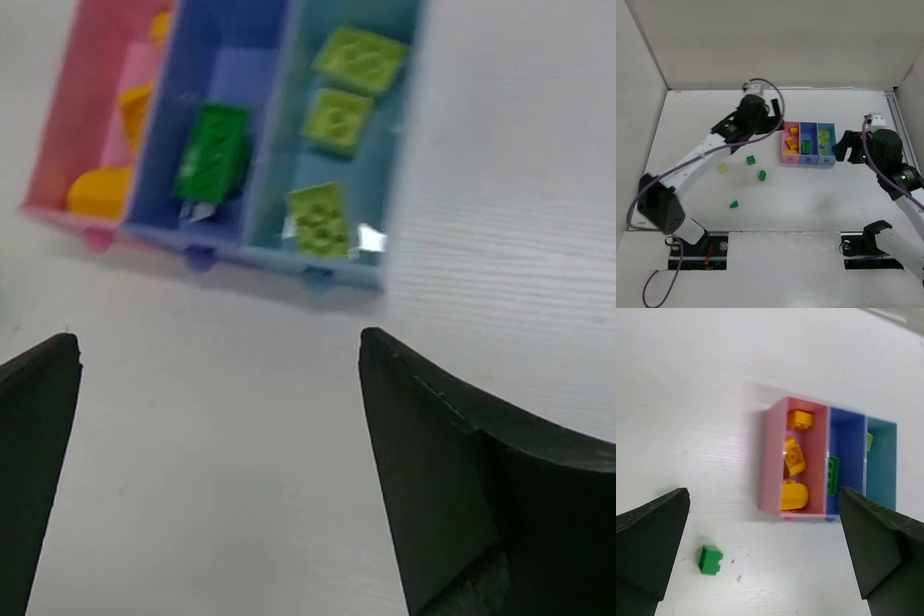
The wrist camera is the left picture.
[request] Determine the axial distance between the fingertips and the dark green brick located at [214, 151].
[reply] about 213 millimetres
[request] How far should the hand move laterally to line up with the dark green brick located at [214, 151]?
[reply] left 9 millimetres
